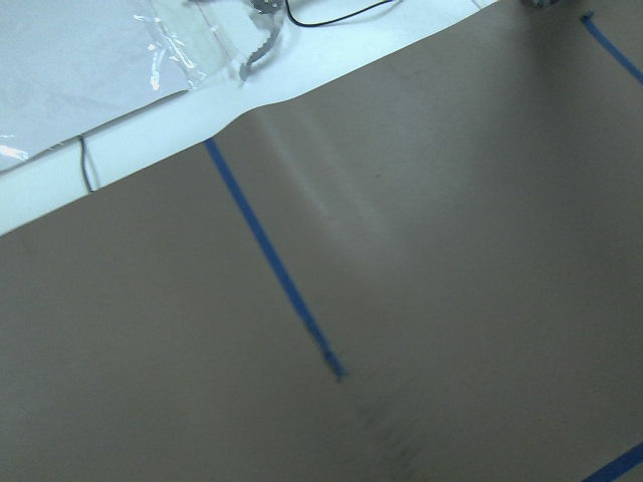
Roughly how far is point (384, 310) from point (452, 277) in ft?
0.208

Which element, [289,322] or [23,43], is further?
[23,43]

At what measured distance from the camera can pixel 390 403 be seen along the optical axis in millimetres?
352

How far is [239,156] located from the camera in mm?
441

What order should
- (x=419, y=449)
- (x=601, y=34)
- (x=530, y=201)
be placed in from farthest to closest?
(x=601, y=34) → (x=530, y=201) → (x=419, y=449)

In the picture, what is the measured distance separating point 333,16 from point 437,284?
44.0 cm

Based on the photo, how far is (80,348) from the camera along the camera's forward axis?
382 millimetres

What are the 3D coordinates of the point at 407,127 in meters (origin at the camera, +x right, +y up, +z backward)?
(0.081, 0.111, -0.443)

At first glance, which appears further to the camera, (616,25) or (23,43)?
(23,43)

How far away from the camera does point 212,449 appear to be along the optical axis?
1.142 feet

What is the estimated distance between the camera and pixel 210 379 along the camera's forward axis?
1.204 feet

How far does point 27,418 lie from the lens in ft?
1.196

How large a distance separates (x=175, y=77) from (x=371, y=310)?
42.8cm

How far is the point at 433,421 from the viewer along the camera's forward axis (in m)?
0.346

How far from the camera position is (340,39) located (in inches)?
24.66

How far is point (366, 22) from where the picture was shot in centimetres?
63.6

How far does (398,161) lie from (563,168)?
0.478 ft

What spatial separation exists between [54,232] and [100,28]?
373 mm

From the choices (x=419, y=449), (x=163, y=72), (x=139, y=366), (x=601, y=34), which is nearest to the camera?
(x=419, y=449)

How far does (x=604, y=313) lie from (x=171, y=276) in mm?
354

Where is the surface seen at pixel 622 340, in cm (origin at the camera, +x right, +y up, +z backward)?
(23.1, -7.5, -35.8)

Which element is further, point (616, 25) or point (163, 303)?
point (616, 25)

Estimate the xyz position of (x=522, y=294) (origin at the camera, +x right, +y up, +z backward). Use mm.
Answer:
(162, -41, -376)
